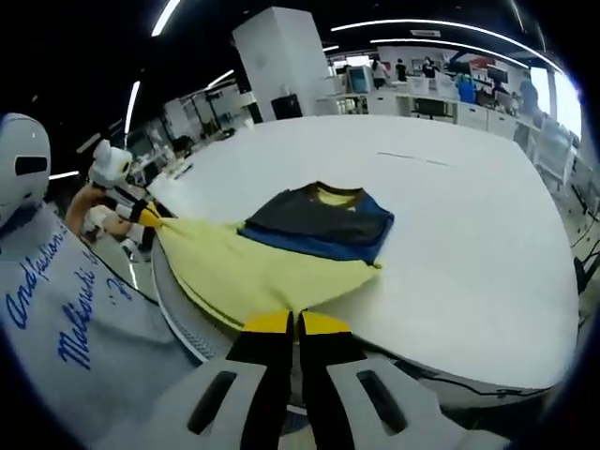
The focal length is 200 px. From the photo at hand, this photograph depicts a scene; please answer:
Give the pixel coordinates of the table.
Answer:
[469, 253]

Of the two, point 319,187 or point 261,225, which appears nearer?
point 261,225

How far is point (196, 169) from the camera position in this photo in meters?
1.106

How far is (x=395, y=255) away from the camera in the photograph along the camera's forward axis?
1.033 ft

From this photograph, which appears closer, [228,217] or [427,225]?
[427,225]

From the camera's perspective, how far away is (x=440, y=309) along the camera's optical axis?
21.6 cm

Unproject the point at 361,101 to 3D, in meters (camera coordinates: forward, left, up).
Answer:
(3.670, -1.454, 2.783)

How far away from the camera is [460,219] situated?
317 millimetres

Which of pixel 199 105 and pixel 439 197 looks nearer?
pixel 439 197

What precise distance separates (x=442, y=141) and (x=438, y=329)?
2.492ft

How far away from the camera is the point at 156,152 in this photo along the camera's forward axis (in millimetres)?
4489

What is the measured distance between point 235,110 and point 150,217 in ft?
21.586

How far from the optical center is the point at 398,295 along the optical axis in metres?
0.260

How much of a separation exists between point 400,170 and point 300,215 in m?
0.333

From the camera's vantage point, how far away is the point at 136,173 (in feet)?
12.746

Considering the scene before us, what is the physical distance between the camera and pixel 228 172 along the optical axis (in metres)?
0.853

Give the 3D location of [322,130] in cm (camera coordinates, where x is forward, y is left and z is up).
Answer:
(97.7, -13.6, 50.9)

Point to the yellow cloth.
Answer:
[254,267]

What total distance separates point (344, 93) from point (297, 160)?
2295 mm
